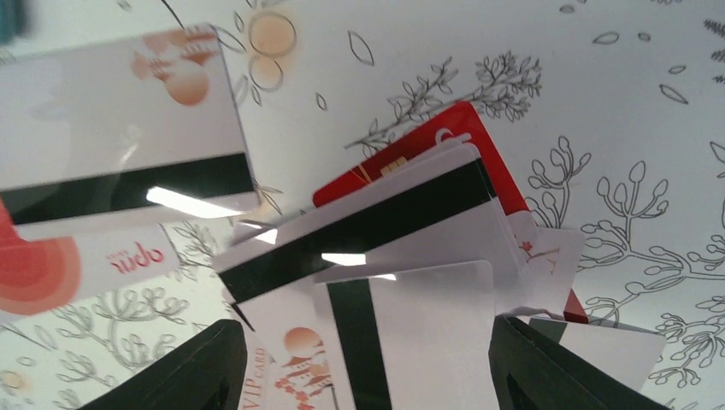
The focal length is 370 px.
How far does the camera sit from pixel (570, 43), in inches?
4 in.

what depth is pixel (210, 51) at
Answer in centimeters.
10 cm.

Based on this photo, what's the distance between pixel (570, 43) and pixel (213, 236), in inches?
5 in.

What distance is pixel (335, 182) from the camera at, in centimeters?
11 cm.

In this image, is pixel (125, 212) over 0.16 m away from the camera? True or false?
False.

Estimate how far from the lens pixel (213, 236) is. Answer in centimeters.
12 cm.

